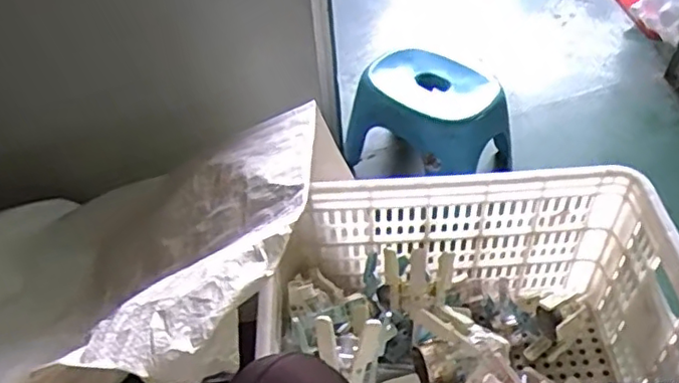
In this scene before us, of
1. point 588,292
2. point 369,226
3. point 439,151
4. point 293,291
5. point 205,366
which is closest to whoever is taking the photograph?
point 205,366

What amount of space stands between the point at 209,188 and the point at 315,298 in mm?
193

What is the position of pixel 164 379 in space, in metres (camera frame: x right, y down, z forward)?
(-0.135, 0.146, 0.495)

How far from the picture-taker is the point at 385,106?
1.15m

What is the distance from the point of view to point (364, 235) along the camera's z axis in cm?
93.9

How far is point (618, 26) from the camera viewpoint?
5.406 ft

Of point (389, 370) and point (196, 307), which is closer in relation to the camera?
point (196, 307)

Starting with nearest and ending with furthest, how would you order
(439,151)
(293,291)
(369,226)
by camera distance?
(293,291) → (369,226) → (439,151)

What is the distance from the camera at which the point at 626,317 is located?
2.947ft

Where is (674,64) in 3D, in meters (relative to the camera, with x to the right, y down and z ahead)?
(0.778, -0.294, 1.430)

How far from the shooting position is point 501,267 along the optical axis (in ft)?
3.28

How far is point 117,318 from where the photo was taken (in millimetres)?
533

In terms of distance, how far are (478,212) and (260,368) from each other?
0.48 metres

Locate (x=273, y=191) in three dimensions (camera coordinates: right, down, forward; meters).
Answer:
(-0.071, 0.001, 0.710)

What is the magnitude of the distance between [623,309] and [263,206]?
57.8cm

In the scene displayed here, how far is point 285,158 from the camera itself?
0.76 meters

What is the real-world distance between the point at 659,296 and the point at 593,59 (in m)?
0.86

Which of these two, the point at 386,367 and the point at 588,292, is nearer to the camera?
the point at 386,367

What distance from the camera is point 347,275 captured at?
1.00 metres

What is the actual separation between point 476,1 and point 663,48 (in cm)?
49.2

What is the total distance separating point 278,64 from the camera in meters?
1.05

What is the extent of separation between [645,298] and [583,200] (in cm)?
16.3

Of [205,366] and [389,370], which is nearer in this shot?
[205,366]
